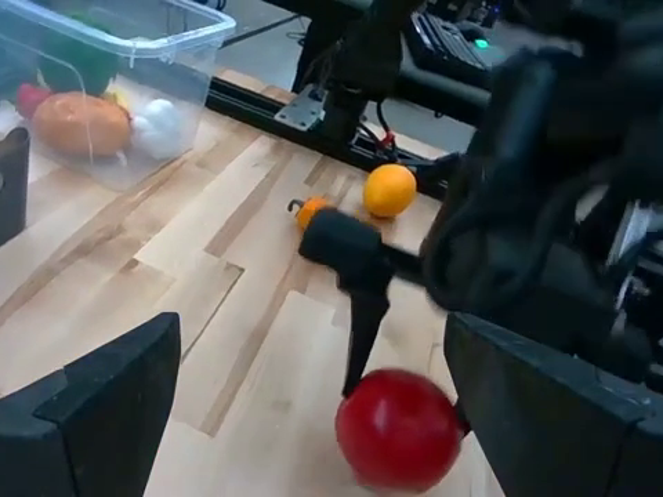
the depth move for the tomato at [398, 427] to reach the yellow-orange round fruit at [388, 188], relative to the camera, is farther
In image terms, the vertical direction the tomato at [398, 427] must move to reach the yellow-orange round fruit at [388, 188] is up.
